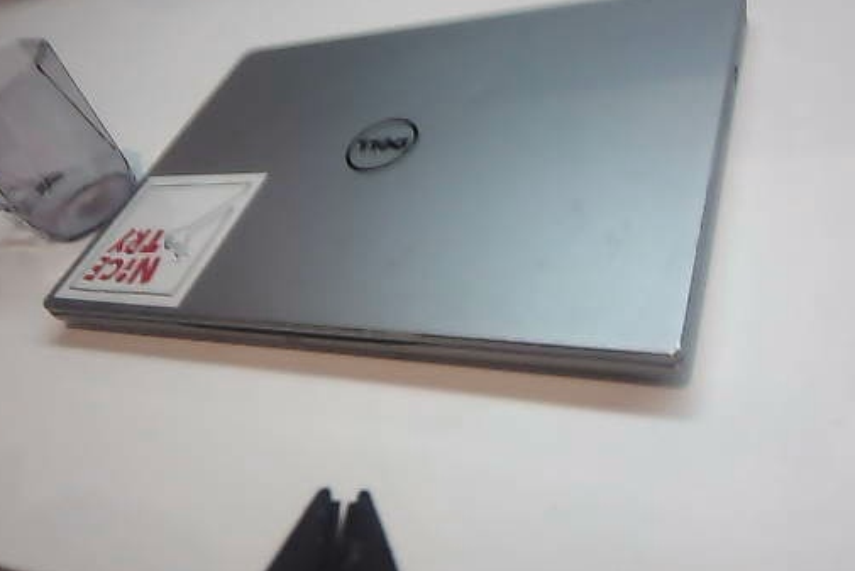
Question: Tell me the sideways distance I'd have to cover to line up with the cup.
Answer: The left/right gap between the gripper fingers and the cup measures 21.8 cm to the left.

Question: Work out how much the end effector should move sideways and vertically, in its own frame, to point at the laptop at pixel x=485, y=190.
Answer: Aligning the claw with the laptop at pixel x=485, y=190 in the gripper's own frame takes 3.4 cm to the right and 8.3 cm down.

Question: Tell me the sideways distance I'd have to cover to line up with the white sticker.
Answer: The left/right gap between the gripper fingers and the white sticker measures 13.2 cm to the left.

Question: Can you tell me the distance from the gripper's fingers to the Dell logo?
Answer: Measured at the fingertips, my distance to the Dell logo is 31.0 cm.

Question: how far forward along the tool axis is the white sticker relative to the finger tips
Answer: The approach depth from the fingertips to the white sticker is about 27.1 cm.

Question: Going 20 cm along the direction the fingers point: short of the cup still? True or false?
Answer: true

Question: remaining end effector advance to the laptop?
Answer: For the fingertips to be even with the laptop, the arm must advance 23.5 cm.

